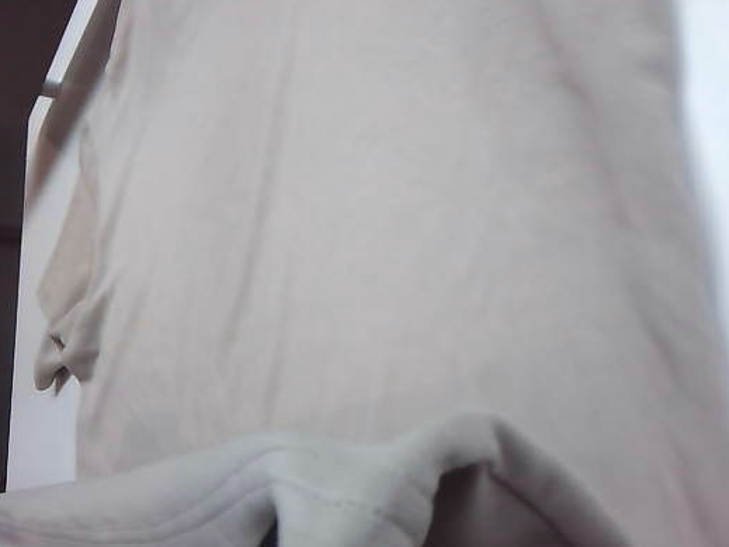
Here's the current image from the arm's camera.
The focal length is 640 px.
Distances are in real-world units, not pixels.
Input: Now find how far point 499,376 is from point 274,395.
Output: The Euclidean distance from point 274,395 to point 499,376 measures 13.3 centimeters.
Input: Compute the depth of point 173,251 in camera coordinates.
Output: The camera sees point 173,251 at a depth of 40.7 centimeters.
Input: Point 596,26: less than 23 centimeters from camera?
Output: yes
